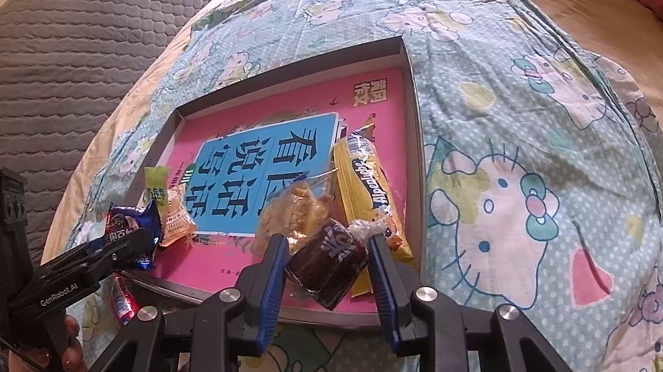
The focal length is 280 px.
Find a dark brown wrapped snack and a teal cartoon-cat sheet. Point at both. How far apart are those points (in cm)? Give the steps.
Dark brown wrapped snack: pixel (332, 260), depth ≈ 10.1 cm
Teal cartoon-cat sheet: pixel (515, 133), depth ≈ 16.4 cm
Gap across the image ≈ 14.2 cm
Depth gap = 16.4 - 10.1 = 6.3 cm
Straight-line distance = √(gap across the image² + depth gap²) = √(14.2² + 6.3²) = 15.5 cm
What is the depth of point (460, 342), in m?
0.055
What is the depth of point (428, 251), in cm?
14.0
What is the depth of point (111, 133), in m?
0.470
